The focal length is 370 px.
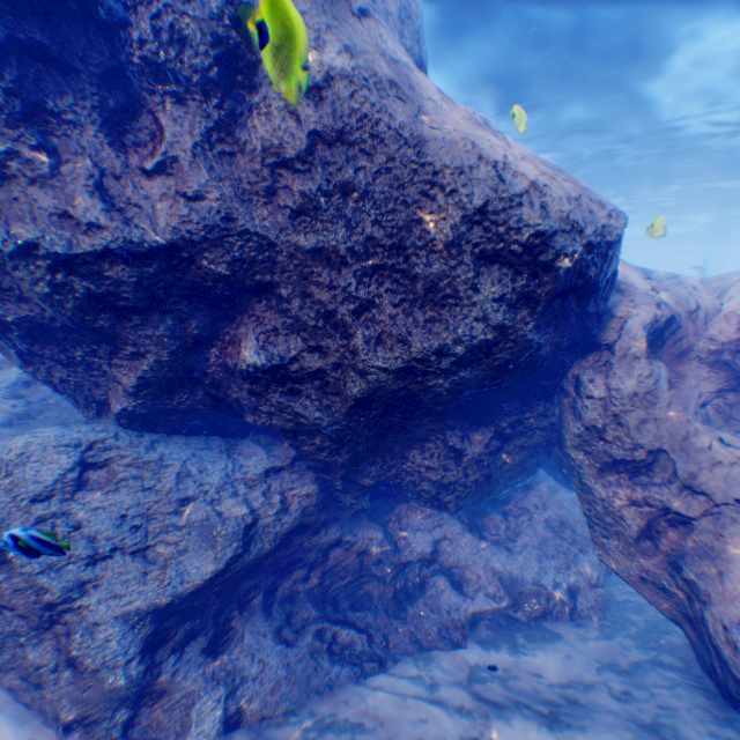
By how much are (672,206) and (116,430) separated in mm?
37170

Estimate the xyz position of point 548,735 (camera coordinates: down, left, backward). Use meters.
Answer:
(3.86, -1.89, -3.90)

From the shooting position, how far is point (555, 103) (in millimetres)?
13797

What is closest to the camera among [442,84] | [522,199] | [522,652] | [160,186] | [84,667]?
[522,199]

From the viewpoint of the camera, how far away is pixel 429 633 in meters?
6.05

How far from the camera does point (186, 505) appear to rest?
198 inches

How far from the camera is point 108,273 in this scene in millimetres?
3797

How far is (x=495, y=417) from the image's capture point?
5.85 metres

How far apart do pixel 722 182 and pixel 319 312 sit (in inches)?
1149

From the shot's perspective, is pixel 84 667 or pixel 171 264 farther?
pixel 84 667

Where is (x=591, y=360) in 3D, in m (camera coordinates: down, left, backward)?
(-0.14, -3.22, -5.38)

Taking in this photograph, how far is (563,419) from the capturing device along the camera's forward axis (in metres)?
5.66

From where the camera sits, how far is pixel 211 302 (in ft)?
14.9

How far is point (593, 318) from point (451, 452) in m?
2.78

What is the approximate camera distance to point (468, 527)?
23.8 ft

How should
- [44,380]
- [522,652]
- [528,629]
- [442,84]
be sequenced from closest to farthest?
[44,380]
[522,652]
[528,629]
[442,84]

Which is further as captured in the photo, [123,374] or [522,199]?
[123,374]

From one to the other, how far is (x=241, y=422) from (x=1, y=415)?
355 cm

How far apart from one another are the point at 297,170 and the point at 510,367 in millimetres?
3315

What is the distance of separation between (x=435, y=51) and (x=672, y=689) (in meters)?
15.1

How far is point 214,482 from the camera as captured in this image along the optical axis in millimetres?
5277

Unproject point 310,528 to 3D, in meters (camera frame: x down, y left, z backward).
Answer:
(2.56, 0.96, -5.97)
